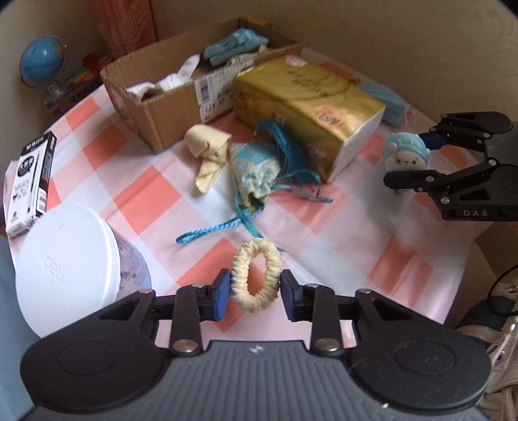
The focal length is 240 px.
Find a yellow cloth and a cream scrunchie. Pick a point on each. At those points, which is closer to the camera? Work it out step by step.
Yellow cloth: pixel (206, 142), depth ≈ 21.2 cm
Cream scrunchie: pixel (249, 303), depth ≈ 13.9 cm
Compare the depths: 13.9 < 21.2
Closer: cream scrunchie
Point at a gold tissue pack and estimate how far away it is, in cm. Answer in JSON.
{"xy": [320, 108], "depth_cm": 19.0}
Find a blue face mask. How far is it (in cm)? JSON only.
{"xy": [396, 108], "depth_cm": 24.4}
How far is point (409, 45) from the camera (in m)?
0.241
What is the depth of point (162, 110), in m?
0.196
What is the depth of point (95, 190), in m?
0.222
